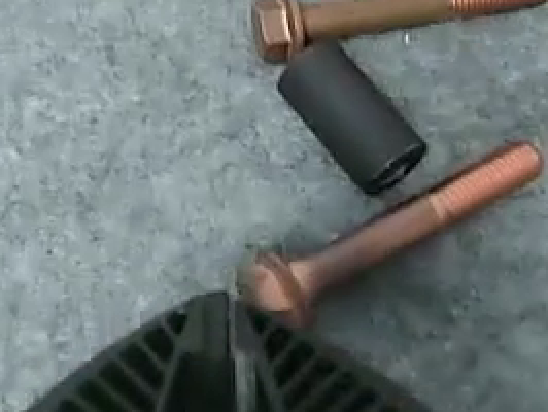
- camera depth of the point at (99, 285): 21 cm
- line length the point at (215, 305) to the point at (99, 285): 8 cm
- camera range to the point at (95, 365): 11 cm
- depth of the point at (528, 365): 20 cm
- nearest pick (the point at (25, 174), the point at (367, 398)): the point at (367, 398)
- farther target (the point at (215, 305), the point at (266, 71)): the point at (266, 71)
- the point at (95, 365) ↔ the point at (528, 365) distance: 11 cm
